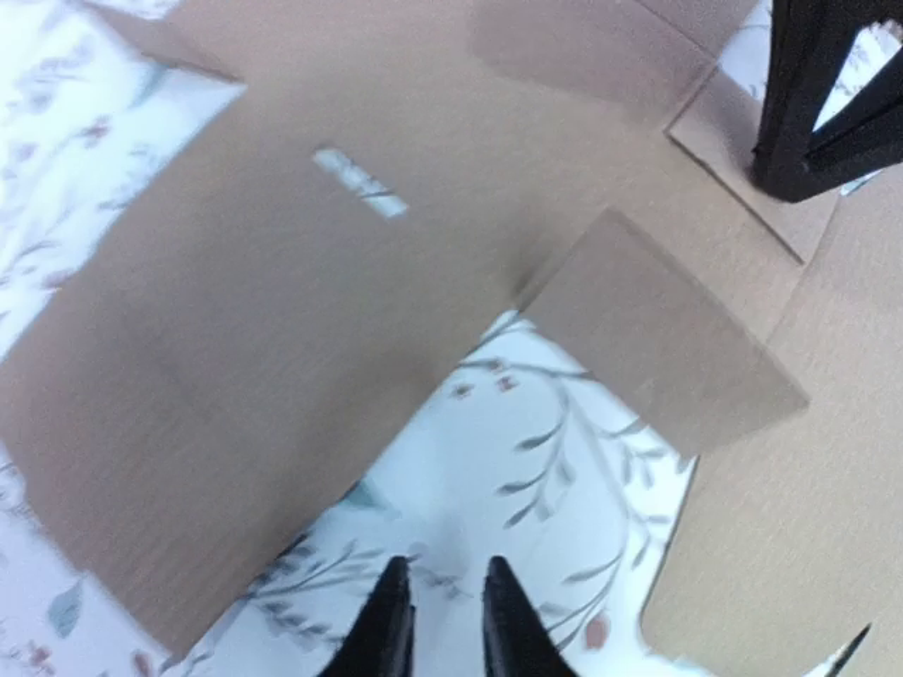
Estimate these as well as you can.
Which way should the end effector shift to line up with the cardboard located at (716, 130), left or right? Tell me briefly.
Going by the photo, right.

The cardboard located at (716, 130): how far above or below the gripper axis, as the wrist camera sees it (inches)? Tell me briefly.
Moving 4 in up aligns it.

